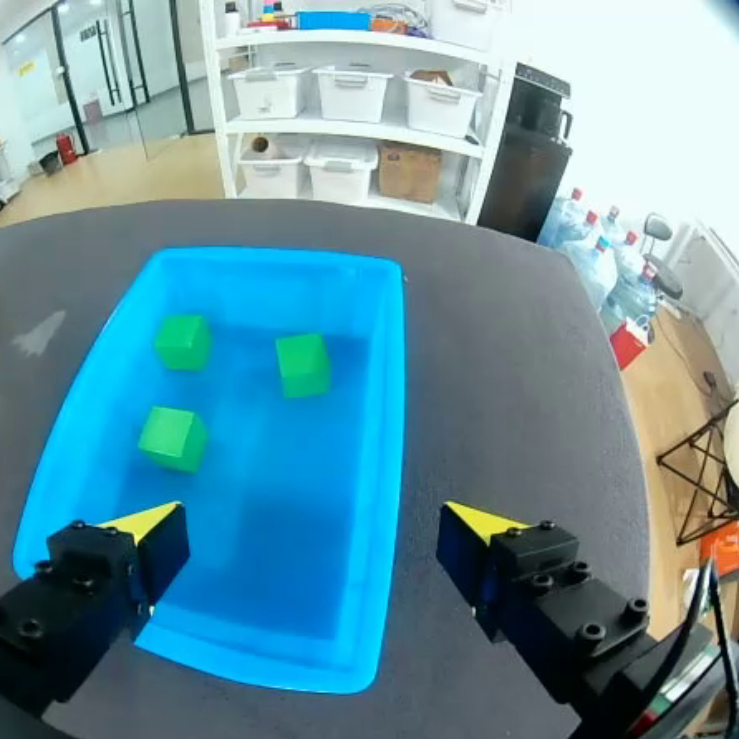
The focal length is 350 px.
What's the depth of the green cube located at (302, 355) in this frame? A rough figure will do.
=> The distance from the camera to the green cube located at (302, 355) comes out to 8 inches.
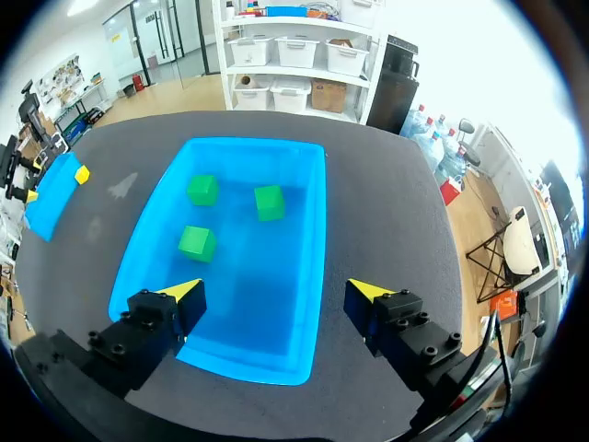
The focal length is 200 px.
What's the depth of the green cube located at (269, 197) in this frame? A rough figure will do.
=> The distance from the camera to the green cube located at (269, 197) comes out to 8 inches.
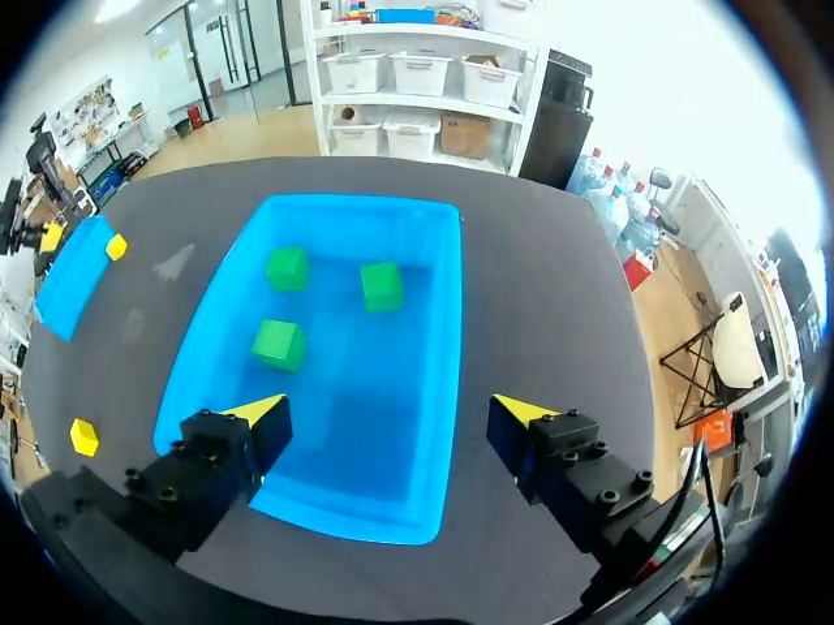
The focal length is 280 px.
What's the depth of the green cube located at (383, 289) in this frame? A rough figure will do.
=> The distance from the camera to the green cube located at (383, 289) comes out to 8 inches.
